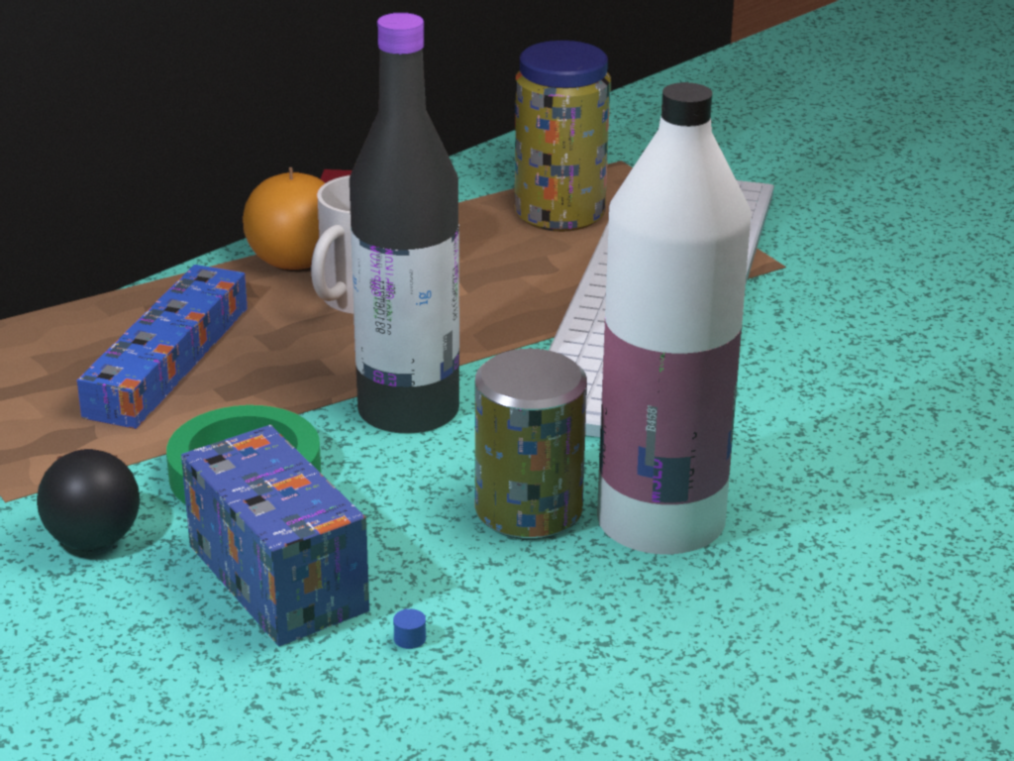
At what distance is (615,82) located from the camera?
8.087 ft

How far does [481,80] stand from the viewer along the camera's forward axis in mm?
2282

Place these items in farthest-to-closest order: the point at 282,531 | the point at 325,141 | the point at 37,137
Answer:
the point at 325,141 > the point at 37,137 > the point at 282,531

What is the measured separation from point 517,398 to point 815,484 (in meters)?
0.247

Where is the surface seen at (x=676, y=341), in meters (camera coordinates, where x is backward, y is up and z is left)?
(-1.194, 0.024, -0.105)

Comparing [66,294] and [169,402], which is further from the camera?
[66,294]

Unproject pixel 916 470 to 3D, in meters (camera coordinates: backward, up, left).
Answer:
(-1.368, -0.064, -0.291)

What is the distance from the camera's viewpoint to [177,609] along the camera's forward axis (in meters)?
1.224

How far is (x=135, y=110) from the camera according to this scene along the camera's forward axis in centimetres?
193.1

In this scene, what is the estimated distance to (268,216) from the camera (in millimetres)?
1569

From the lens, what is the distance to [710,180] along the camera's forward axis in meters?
1.160

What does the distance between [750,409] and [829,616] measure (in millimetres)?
248

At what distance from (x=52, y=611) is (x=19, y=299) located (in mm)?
758

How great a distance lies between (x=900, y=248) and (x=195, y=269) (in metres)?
0.602

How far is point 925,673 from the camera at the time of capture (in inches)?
46.35

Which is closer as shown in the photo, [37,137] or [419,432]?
[419,432]

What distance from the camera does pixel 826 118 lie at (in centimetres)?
190.0
